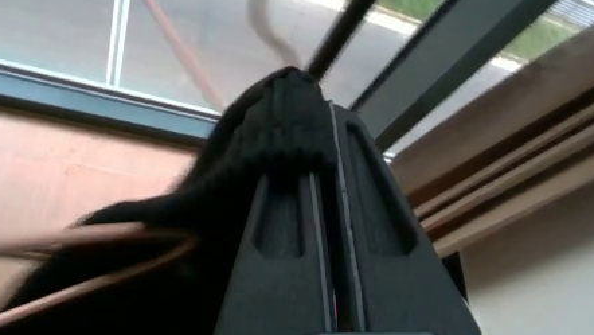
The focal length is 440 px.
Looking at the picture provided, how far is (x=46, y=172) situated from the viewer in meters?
1.125

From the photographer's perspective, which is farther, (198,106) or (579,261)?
(198,106)

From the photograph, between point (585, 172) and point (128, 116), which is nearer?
point (585, 172)

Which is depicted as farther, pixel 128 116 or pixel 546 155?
pixel 128 116

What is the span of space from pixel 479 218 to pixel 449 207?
0.077 metres

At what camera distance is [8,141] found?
1.115 m

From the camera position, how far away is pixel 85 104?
1240 mm

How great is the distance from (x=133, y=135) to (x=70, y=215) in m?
0.298

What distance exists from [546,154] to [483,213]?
0.246 metres

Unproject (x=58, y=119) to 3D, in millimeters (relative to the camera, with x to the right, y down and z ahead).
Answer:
(-676, -137, 1206)

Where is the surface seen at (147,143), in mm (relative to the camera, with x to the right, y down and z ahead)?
(-448, -73, 1289)

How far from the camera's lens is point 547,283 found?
1058 mm

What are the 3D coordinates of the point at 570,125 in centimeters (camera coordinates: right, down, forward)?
(54.9, -8.4, 87.9)

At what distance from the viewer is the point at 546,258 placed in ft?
3.493

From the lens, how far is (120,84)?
4.264ft

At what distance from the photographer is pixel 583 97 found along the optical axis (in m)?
0.852

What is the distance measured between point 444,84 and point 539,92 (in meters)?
0.190

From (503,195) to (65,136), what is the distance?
1.157m

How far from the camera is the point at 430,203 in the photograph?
4.015 ft

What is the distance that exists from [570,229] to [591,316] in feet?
0.609

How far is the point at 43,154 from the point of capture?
114.2cm
